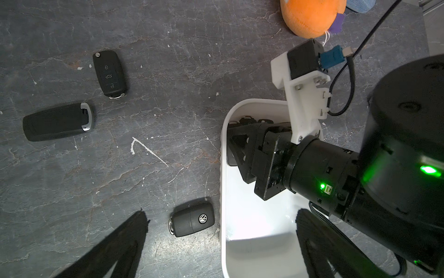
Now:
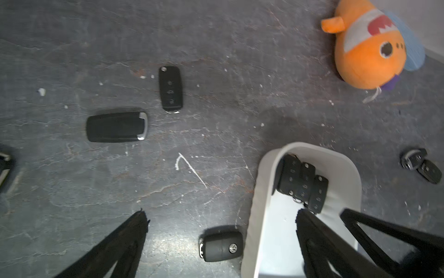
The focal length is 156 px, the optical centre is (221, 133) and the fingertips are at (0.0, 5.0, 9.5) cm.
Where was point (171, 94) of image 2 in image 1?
[110, 78]
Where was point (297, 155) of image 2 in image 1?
[251, 115]
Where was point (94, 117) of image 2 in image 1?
[29, 116]
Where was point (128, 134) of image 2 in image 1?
[70, 126]
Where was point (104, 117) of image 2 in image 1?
[40, 114]
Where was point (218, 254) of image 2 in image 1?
[188, 228]
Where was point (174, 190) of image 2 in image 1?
[133, 174]
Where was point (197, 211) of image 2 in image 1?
[161, 191]
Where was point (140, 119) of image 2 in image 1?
[82, 110]
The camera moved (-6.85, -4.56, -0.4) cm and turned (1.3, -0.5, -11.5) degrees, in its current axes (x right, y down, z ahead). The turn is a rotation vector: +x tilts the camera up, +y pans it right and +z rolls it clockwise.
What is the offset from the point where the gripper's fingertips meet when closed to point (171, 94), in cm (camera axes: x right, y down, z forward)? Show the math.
In image 1: (110, 78)
Lens distortion: small
Corrected for the turn = (110, 78) rotated by (-1.3, 0.5, 11.5) degrees = (126, 62)
Disparity in x = 126 - 171 = -45 px
Pixels from centre = 126 - 221 = -95 px
Depth = (focal length * move right - pixels from centre * move ahead) / disparity = (156 * (-6.85) - (-95) * (-0.4)) / (-45) = (-1068.6 - 38) / (-45) = -1106.6 / (-45) = 24.6 cm
Right of the camera ≈ -7.9 cm
Down from the camera ≈ -5.8 cm
Offset = (right, down, depth) - fingertips = (-7.9, -5.8, 24.6) - (0.0, 5.0, 9.5) = (-7.9, -10.8, 15.1) cm
If I closed now, would that point be between the fingertips? no
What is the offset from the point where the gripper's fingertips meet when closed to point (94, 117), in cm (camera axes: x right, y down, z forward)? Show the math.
In image 1: (29, 116)
Lens distortion: small
Corrected for the turn = (29, 116) rotated by (-1.3, 0.5, 11.5) degrees = (40, 83)
Disparity in x = 40 - 94 = -54 px
Pixels from centre = 40 - 221 = -181 px
Depth = (focal length * move right - pixels from centre * move ahead) / disparity = (156 * (-6.85) - (-181) * (-0.4)) / (-54) = (-1068.6 - 72.4) / (-54) = -1141 / (-54) = 21.1 cm
Right of the camera ≈ -17.3 cm
Down from the camera ≈ -1.9 cm
Offset = (right, down, depth) - fingertips = (-17.3, -1.9, 21.1) - (0.0, 5.0, 9.5) = (-17.3, -6.9, 11.6) cm
If I closed now, would that point be between the fingertips? no
